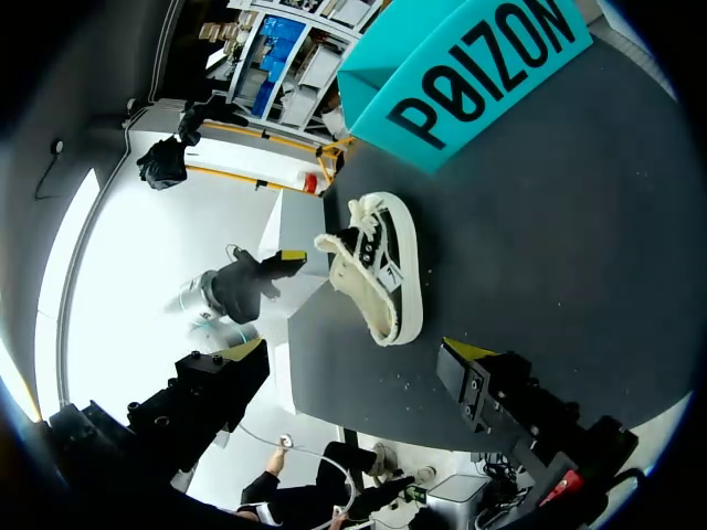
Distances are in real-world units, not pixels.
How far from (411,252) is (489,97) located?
0.255 metres

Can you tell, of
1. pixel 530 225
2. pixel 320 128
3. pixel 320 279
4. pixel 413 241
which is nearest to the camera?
pixel 530 225

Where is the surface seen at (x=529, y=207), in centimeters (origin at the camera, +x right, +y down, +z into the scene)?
(19.5, -6.1, 20.0)

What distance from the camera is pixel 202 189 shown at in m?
1.687

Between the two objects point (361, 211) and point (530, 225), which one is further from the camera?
point (361, 211)

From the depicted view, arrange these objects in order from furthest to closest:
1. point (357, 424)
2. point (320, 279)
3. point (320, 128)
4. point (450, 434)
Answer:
1. point (320, 128)
2. point (320, 279)
3. point (357, 424)
4. point (450, 434)

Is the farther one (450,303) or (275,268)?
(275,268)

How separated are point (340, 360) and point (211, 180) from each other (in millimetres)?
2035

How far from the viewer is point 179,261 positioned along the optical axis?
55.85 inches

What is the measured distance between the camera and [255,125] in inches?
76.55

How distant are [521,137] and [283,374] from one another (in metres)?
1.546

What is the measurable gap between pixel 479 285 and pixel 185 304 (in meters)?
0.501

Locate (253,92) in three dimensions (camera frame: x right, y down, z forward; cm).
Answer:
(-118.6, -199.5, 201.8)

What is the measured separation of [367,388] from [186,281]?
1624 mm

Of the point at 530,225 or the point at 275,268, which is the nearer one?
the point at 530,225

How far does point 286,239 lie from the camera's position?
59.0 cm

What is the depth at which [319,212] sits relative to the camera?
2.325ft

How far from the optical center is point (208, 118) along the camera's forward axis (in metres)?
1.526

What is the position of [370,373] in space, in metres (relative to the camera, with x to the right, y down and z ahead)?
(0.030, 0.210, 0.400)

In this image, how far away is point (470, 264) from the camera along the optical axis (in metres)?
0.266

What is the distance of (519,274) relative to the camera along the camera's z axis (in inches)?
8.10

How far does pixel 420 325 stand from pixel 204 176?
2227 millimetres

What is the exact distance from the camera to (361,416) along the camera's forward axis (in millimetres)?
396
